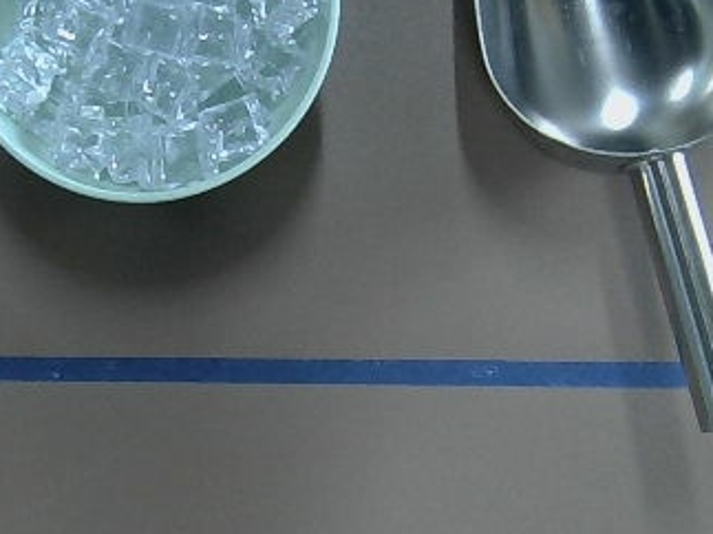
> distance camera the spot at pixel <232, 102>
Its depth is about 36.4 cm.
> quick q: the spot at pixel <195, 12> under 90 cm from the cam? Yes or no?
Yes
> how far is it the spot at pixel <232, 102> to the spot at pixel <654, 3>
Best guess: 15.9 cm.
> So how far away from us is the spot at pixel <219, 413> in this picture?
Somewhere near 39.4 cm.
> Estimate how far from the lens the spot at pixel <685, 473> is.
Its depth is about 40.2 cm.
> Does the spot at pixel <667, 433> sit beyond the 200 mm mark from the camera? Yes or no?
Yes
